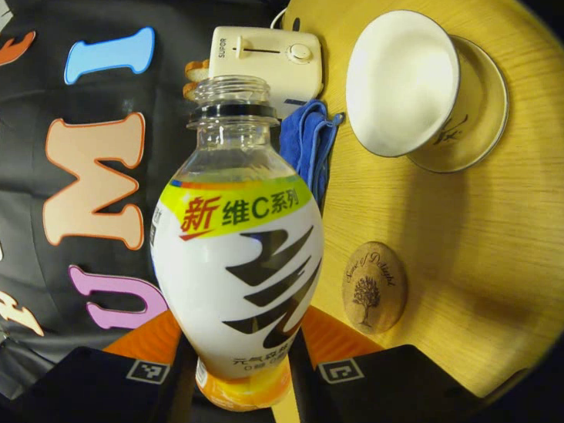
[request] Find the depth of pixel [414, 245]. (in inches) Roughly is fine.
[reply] 7 inches
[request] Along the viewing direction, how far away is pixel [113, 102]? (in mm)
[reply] 472 millimeters
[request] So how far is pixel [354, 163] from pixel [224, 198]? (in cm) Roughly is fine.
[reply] 22 centimeters
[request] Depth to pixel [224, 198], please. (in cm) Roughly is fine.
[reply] 7 centimeters
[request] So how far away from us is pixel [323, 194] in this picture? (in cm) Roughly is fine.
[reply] 34 centimeters
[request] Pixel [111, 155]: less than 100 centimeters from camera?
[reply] yes
